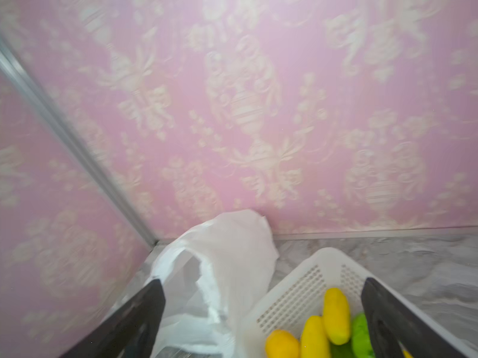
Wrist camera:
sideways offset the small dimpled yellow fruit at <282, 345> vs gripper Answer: right by 4.0 cm
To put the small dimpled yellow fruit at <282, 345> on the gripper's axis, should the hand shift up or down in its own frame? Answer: down
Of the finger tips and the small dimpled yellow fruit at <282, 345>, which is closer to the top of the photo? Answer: the finger tips
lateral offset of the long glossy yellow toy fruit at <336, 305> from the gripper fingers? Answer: right by 14.3 cm
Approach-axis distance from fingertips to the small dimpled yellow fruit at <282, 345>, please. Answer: ~13.0 cm
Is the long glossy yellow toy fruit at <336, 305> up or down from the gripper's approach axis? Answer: down
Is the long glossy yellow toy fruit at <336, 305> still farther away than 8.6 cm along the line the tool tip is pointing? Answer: yes
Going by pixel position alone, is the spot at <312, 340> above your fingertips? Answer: no
